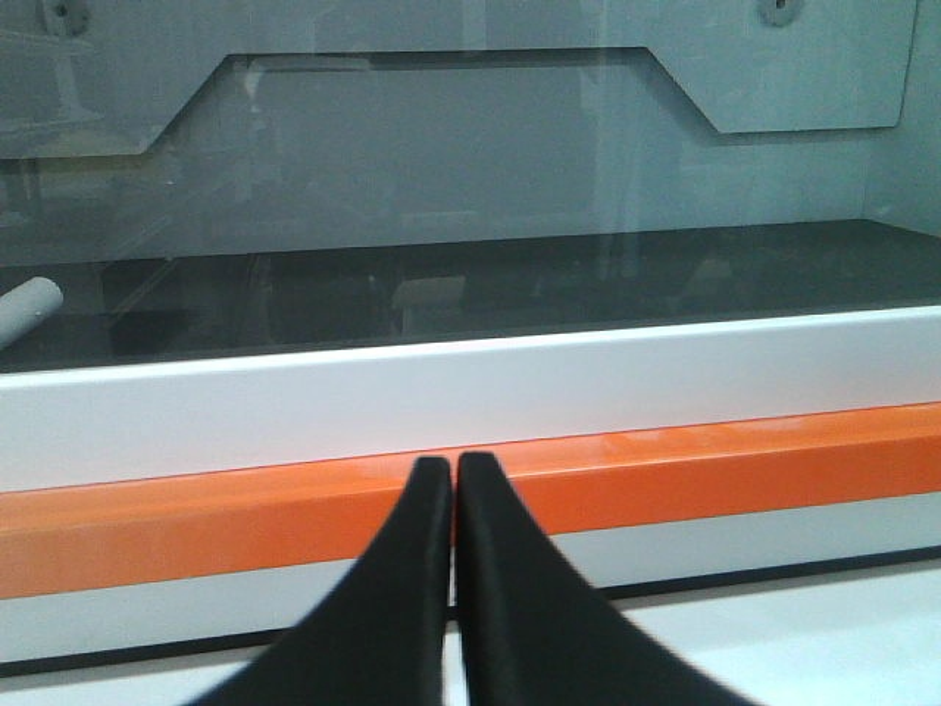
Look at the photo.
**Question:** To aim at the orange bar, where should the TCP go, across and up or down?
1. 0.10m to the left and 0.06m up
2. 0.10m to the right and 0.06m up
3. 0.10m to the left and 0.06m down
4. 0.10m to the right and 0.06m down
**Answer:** 3

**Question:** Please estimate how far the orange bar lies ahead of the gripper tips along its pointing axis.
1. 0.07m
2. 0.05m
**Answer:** 1

